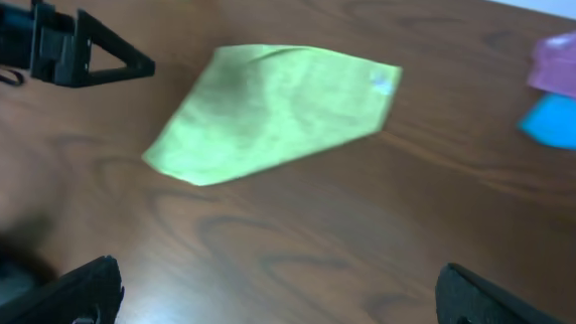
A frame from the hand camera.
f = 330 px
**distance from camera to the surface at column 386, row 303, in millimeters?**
387

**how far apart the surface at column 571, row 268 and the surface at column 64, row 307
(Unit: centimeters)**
50.6

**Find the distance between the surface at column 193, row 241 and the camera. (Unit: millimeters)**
437

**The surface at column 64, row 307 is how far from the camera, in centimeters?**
6.9

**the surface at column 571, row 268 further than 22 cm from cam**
Yes

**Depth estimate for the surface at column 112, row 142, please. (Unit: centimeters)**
51.8

